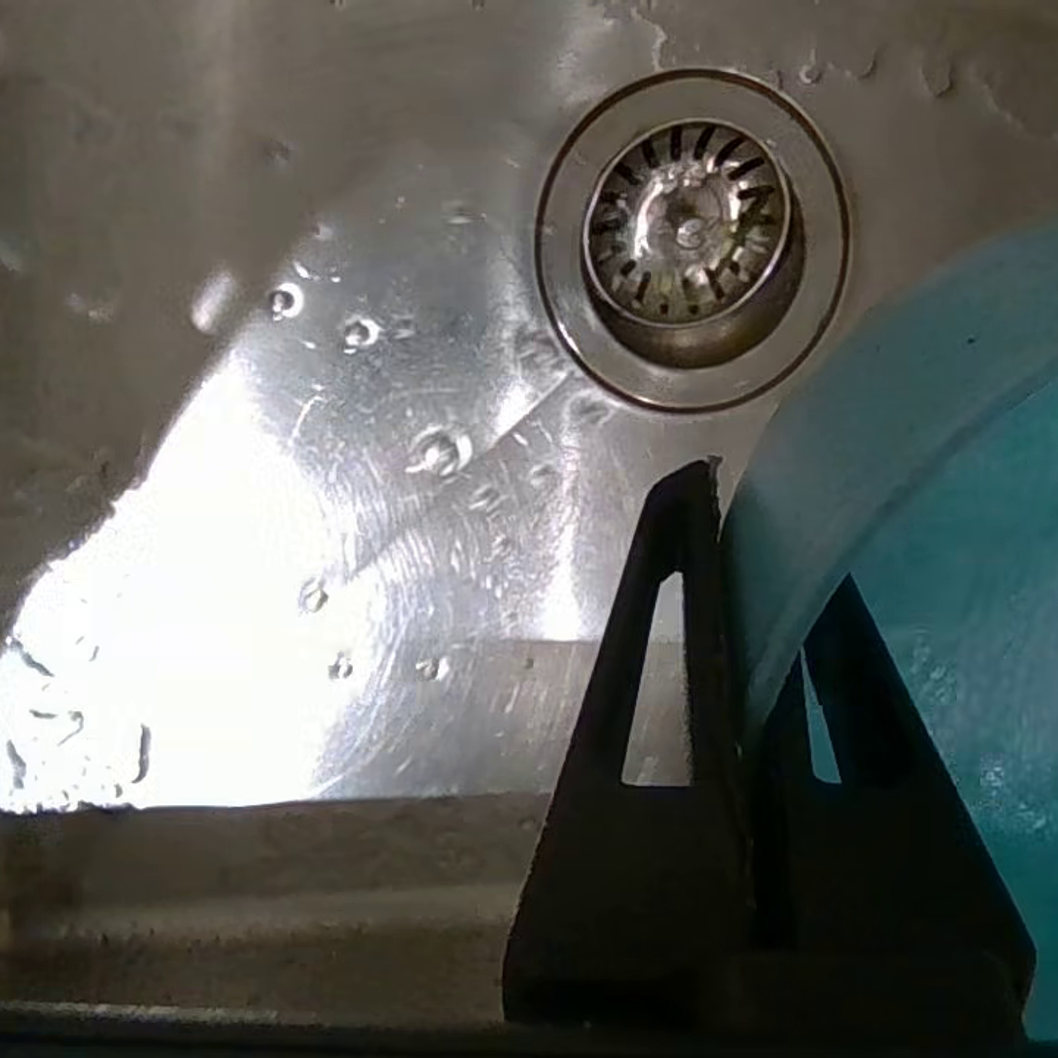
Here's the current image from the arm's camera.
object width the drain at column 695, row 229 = 11.1 cm.
